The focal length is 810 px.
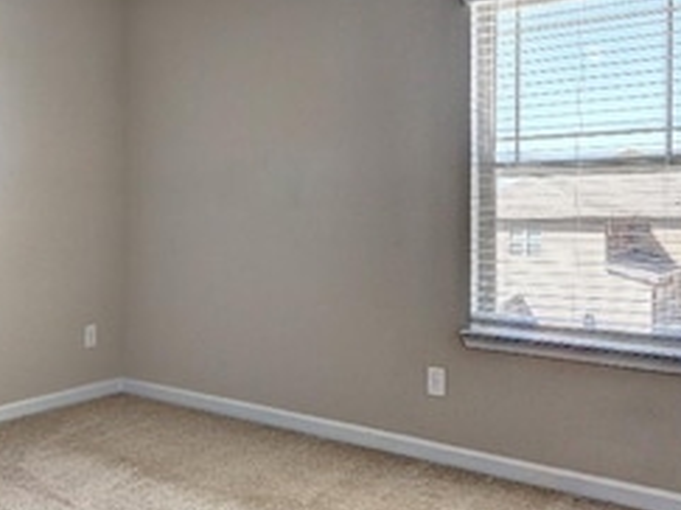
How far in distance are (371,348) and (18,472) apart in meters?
1.70

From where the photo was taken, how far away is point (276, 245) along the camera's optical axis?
4223 millimetres

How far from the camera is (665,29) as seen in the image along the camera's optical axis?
10.7 feet

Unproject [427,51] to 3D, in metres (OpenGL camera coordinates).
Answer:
(0.37, 0.93, -3.73)

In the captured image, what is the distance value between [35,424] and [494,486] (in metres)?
2.25

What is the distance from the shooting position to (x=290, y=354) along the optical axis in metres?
4.20

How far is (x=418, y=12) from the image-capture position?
3726 mm

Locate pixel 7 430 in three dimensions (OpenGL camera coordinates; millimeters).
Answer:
(-1684, -876, -3933)

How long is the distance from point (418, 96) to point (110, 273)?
7.00 ft

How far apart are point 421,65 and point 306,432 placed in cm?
188

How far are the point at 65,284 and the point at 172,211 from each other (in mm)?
729

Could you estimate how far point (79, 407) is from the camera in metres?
4.41

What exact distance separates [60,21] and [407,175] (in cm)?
213

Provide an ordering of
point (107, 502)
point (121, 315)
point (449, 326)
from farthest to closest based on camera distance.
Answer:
point (121, 315) > point (449, 326) > point (107, 502)

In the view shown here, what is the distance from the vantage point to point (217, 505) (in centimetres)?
316

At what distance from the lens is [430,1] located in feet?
12.1

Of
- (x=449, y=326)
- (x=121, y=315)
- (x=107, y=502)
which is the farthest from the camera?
(x=121, y=315)

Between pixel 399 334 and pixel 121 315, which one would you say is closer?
pixel 399 334

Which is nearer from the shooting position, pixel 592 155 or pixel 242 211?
pixel 592 155

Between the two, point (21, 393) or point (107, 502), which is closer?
point (107, 502)

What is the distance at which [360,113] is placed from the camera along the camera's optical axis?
12.8 feet

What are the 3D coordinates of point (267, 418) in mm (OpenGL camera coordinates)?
(-403, -843, -4264)

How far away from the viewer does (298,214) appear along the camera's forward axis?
163 inches
